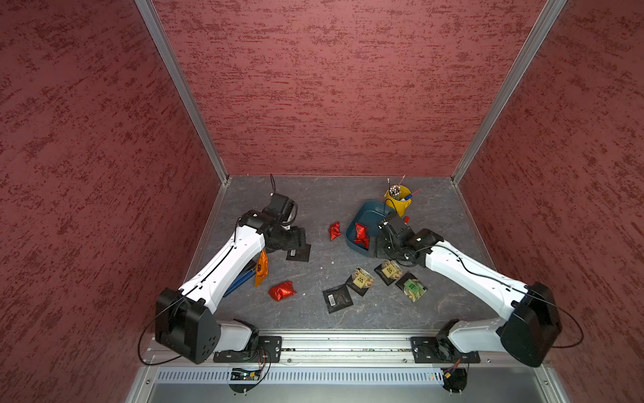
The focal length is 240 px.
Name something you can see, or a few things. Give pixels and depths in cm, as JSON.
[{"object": "black barcode tea bag", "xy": [338, 297], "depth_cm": 85.8}]
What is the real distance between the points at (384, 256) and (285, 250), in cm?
30.0
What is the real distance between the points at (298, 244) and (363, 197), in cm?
52.3
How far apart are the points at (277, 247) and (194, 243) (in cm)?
54.3
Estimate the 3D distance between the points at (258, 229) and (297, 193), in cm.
63.6
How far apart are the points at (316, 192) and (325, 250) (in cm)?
31.5
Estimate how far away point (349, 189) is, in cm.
119.5
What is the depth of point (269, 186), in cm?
119.8
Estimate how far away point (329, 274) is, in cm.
91.5
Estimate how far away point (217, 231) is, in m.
1.03
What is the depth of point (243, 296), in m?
0.87
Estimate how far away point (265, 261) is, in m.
0.91
